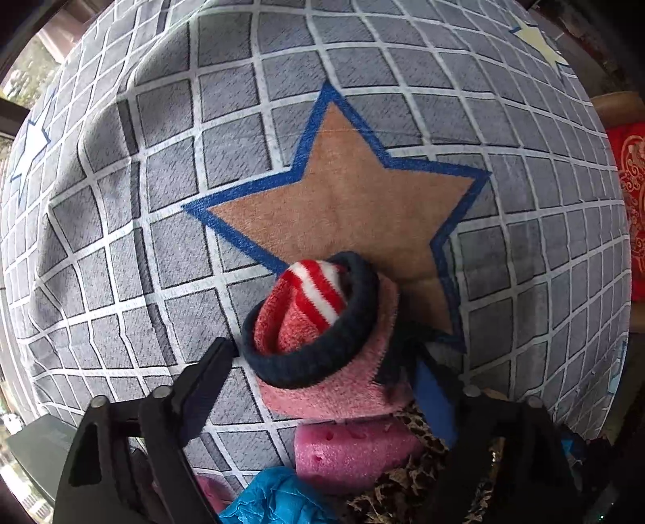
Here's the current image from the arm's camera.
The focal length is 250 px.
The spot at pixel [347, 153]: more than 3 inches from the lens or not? Yes
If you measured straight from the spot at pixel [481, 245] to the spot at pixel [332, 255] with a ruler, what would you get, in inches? Best guess: 3.2 inches.
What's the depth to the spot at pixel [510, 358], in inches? Estimated at 4.5 inches.
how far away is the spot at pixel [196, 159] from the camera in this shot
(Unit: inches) The depth is 4.2 inches.
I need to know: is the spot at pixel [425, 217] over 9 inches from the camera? No
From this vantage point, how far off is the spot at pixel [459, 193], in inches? It's 4.2 inches away.
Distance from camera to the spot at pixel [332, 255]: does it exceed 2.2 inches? Yes
